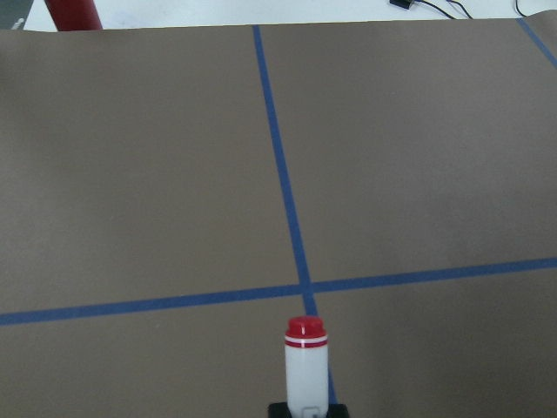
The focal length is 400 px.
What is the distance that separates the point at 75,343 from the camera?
1.020ft

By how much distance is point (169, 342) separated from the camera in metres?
0.31

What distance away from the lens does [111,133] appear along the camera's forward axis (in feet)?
1.39

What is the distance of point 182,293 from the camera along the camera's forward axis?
1.098 ft

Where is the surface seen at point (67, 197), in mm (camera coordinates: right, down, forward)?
(-199, -13, 380)

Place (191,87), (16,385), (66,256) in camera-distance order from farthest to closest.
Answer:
(191,87), (66,256), (16,385)

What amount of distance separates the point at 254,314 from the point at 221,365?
46 millimetres

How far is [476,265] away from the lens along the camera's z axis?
0.36m

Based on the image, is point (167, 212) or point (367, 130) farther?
point (367, 130)

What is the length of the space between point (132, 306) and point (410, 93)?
37.3cm

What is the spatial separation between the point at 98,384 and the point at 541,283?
0.37m

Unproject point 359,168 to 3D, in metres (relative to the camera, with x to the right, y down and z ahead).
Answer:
(0.081, -0.043, 0.409)

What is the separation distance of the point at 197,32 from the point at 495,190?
1.302ft

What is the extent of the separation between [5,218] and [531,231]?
1.590 ft

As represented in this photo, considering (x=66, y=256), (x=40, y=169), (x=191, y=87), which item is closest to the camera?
(x=66, y=256)

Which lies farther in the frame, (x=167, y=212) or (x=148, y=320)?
(x=167, y=212)

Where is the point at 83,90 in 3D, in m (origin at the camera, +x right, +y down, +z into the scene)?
(-0.221, -0.136, 0.456)

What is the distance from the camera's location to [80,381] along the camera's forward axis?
0.972 feet

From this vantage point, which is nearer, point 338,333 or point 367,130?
point 338,333

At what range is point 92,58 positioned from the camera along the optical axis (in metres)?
0.48

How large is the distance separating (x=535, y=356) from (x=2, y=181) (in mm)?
495

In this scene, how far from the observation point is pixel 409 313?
33.2cm

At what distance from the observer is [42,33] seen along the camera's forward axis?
507 mm
